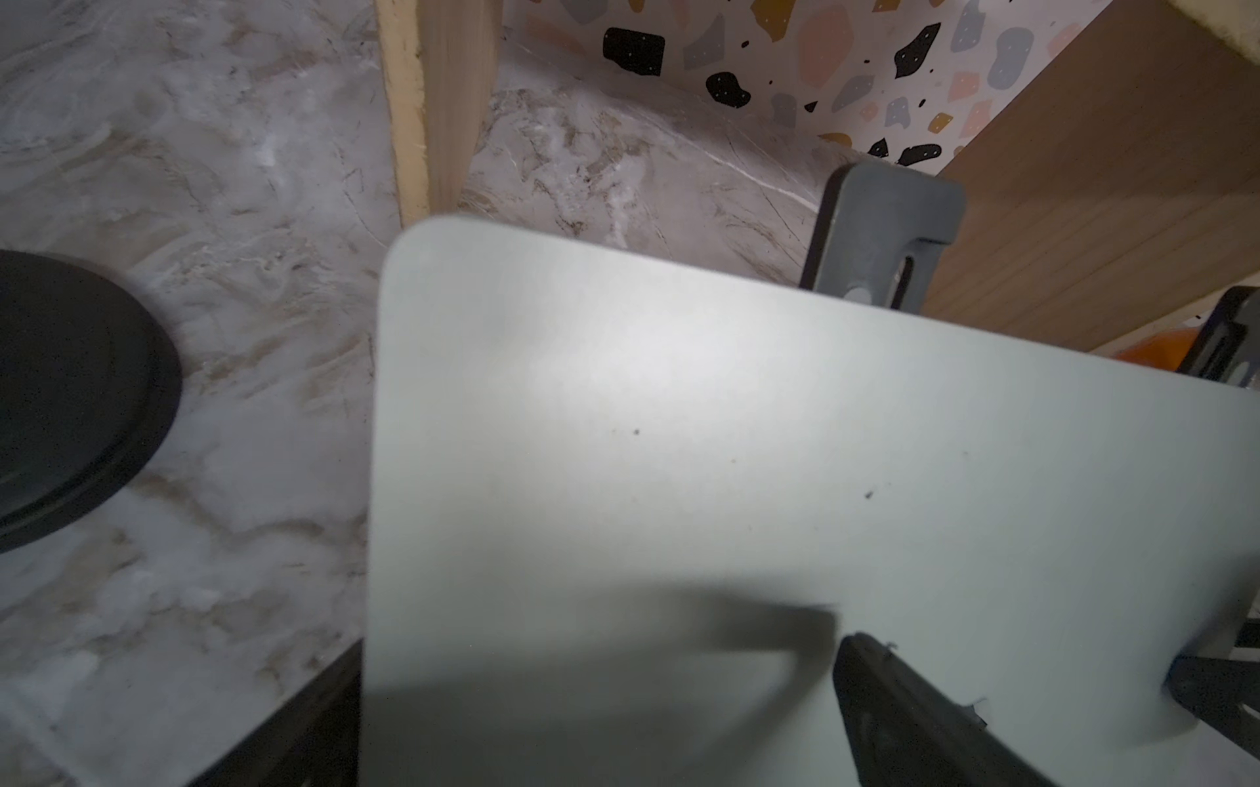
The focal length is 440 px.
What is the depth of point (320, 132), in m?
0.255
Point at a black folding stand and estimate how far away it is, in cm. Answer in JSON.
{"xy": [879, 223], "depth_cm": 8.9}
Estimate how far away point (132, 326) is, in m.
0.177
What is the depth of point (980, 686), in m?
0.115
